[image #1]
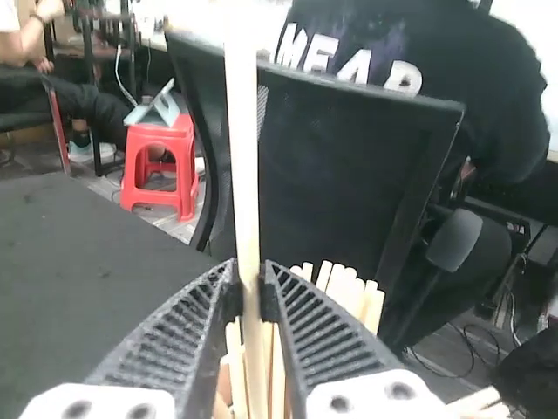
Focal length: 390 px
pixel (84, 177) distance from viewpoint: 207.2 cm
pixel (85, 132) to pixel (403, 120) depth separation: 161.3 cm
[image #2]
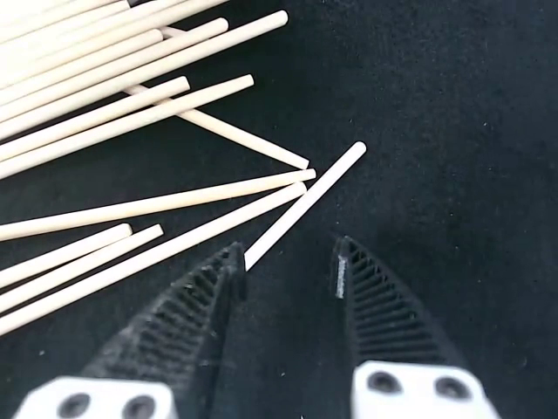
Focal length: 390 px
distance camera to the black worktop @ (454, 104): 18.4 cm
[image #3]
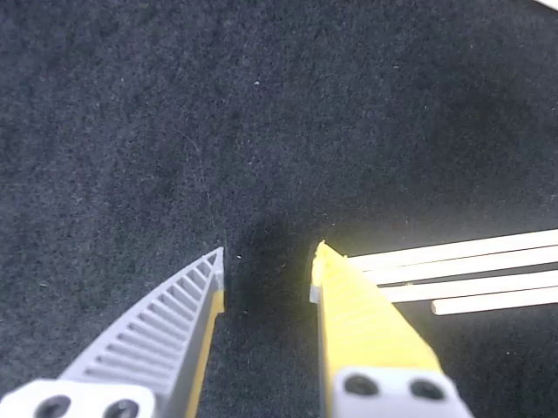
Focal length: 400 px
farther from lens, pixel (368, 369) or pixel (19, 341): Pixel (19, 341)
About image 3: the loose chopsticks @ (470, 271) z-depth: 14.8 cm
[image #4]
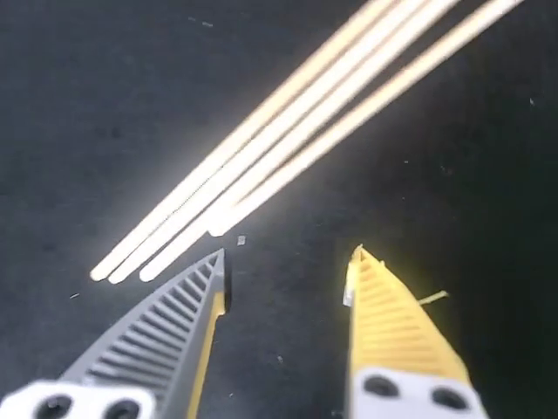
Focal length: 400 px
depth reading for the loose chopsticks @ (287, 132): 15.6 cm
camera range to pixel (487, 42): 14.8 cm
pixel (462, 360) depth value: 17.2 cm
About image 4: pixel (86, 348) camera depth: 17.7 cm
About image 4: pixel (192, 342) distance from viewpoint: 9.1 cm
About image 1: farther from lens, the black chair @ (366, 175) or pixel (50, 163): Pixel (50, 163)
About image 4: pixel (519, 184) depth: 15.6 cm
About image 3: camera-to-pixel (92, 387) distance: 7.2 cm
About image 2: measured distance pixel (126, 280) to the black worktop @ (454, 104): 16.3 cm
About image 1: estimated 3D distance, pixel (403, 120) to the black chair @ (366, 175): 9.2 cm
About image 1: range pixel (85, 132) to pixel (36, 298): 192.0 cm
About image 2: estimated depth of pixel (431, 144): 18.0 cm
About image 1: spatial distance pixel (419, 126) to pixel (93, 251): 39.7 cm
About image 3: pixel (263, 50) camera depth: 14.1 cm
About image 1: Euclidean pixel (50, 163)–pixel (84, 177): 19.6 cm
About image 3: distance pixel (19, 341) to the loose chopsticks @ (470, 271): 16.4 cm
